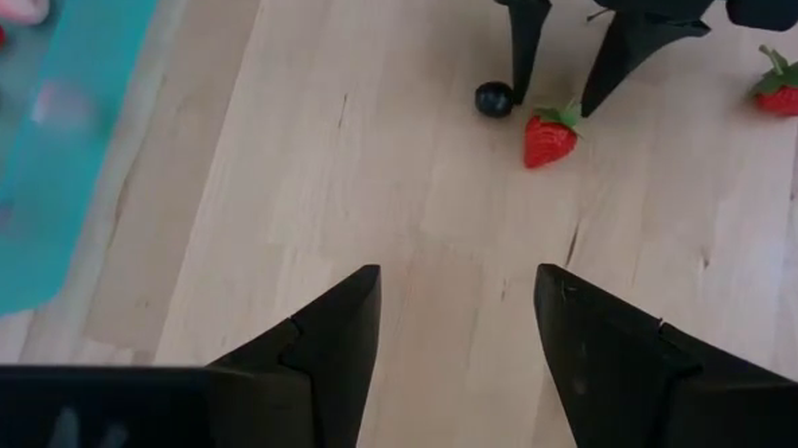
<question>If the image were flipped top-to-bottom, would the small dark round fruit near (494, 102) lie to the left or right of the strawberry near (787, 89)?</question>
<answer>left</answer>
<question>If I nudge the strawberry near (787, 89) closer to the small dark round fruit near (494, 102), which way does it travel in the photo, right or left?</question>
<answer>left</answer>
